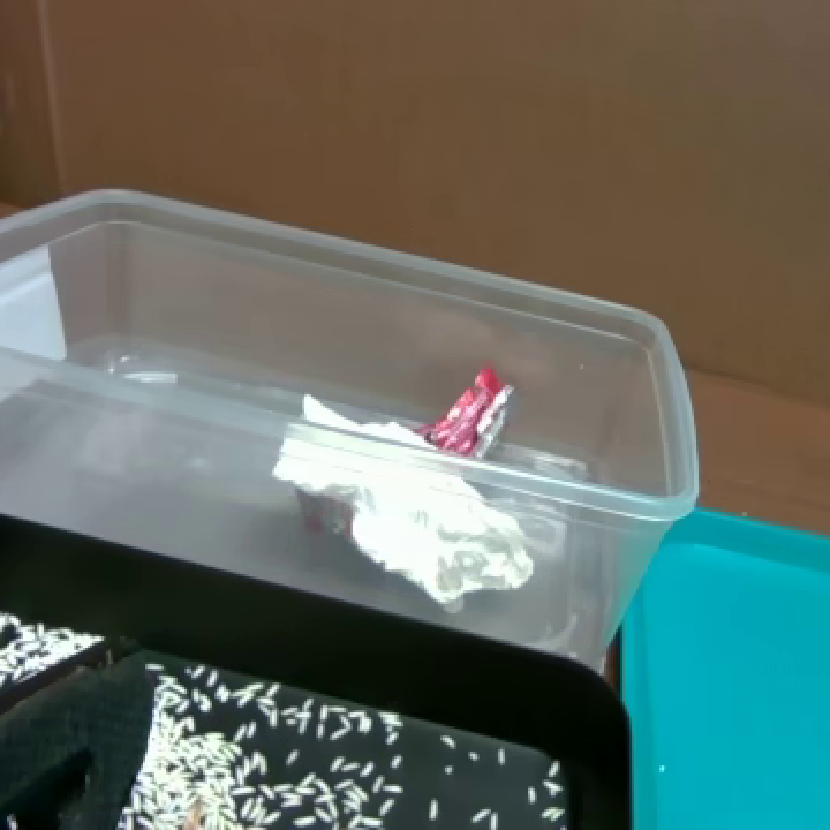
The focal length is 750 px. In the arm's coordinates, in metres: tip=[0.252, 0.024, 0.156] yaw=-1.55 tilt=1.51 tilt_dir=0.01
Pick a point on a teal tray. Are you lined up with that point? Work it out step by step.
Teal tray: pixel (773, 607)
Spot straight below the gripper: below the picture
Gap right in the picture ~ 0.173 m
Gap up in the picture ~ 0.216 m
Picture right, in the arm's axes = (cos(yaw), sin(yaw)) = (cos(-1.55), sin(-1.55)) = (0.021, -1.000)
Picture up, in the arm's axes = (-sin(yaw), cos(yaw)) = (1.000, 0.021)
Move = gap right * picture right + gap up * picture up = 0.173 * (0.021, -1.000) + 0.216 * (1.000, 0.021) = (0.220, -0.168) m
New position = tip + move = (0.252, 0.024) + (0.220, -0.168) = (0.472, -0.144) m
Distance to move = sqrt(0.220**2 + (-0.168)**2) = 0.277 m
Lined up (within 0.02 m)? 0.277 >= 0.02, so no
